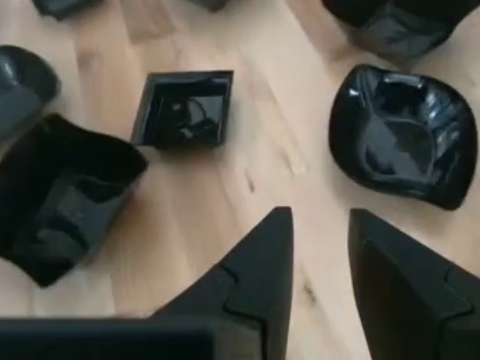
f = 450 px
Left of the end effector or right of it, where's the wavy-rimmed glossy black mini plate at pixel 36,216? Left, that's it.
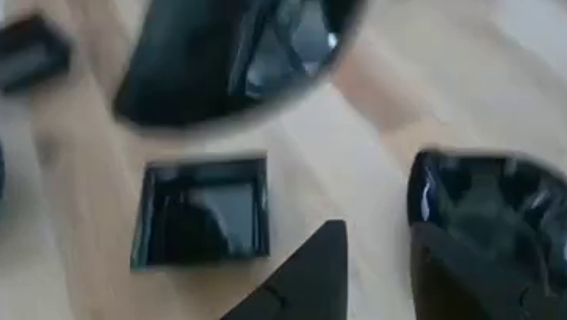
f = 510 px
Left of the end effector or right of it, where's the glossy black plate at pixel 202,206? Left, that's it.
